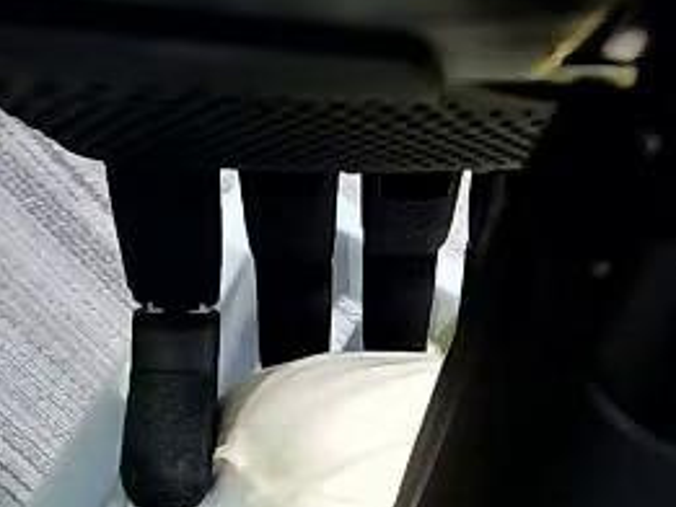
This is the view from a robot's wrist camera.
the surface at (304, 128) depth value: 3.4 inches
distance from camera to the surface at (45, 443): 24.4 inches
the surface at (304, 128)–the surface at (319, 166) distance: 0.6 inches
closest between the surface at (319, 166) and the surface at (444, 505): The surface at (444, 505)
viewer distance to the surface at (397, 60): 2.6 inches
measured depth of the surface at (529, 135): 3.2 inches
the surface at (327, 487) depth: 5.0 inches
